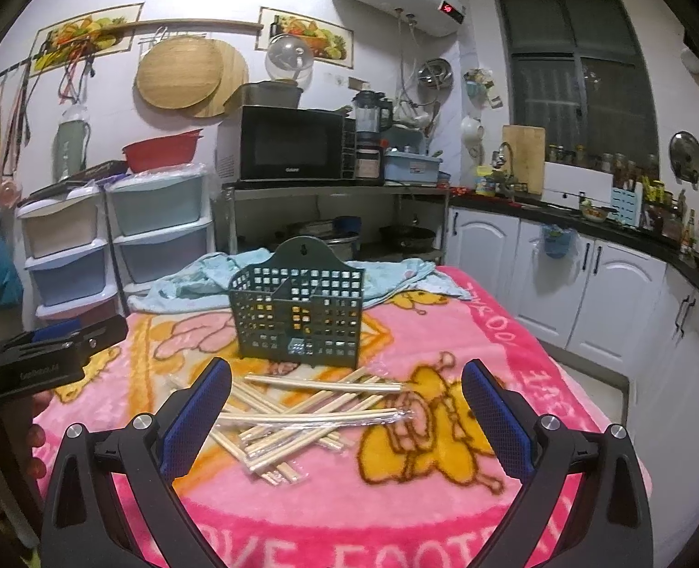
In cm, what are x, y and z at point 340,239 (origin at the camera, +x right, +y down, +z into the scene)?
(-3.5, -17.3, 108.6)

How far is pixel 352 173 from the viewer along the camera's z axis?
106.1cm

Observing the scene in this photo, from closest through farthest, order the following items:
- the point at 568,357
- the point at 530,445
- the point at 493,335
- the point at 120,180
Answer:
the point at 530,445, the point at 493,335, the point at 120,180, the point at 568,357

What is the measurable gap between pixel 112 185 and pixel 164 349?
575 millimetres

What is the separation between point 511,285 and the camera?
129.8cm

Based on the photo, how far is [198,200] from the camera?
2.560ft

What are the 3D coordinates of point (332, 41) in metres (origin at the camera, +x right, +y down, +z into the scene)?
(-0.089, -1.317, 1.120)

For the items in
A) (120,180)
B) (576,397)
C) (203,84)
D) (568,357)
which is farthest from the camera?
(568,357)

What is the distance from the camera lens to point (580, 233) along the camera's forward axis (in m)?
0.942

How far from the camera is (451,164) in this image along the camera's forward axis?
166.3 cm

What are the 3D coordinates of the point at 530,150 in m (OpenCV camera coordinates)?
(1.182, -0.866, 1.418)

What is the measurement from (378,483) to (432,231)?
1506mm

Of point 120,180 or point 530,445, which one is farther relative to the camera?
point 120,180

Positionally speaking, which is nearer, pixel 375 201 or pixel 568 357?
pixel 568 357

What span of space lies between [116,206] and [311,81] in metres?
1.084

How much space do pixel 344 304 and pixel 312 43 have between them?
4.843 feet

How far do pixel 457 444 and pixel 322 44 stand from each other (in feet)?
5.536

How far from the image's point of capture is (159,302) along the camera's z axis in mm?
502

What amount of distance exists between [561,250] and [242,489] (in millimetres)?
1345

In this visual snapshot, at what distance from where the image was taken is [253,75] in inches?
38.21

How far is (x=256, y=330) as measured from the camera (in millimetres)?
363

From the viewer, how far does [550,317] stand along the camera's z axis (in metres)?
1.146
